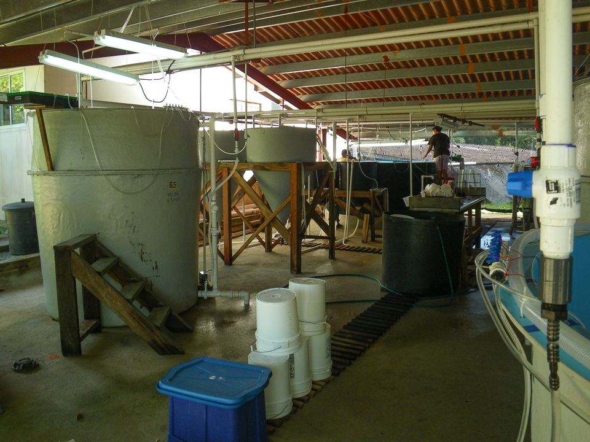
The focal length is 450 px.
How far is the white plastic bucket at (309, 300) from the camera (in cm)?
318.6
